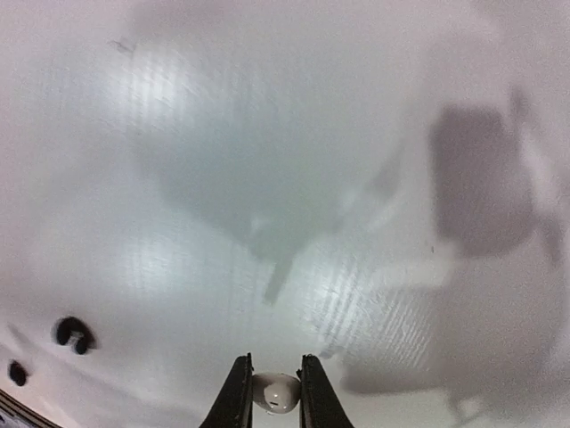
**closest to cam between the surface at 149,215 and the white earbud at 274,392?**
white earbud at 274,392

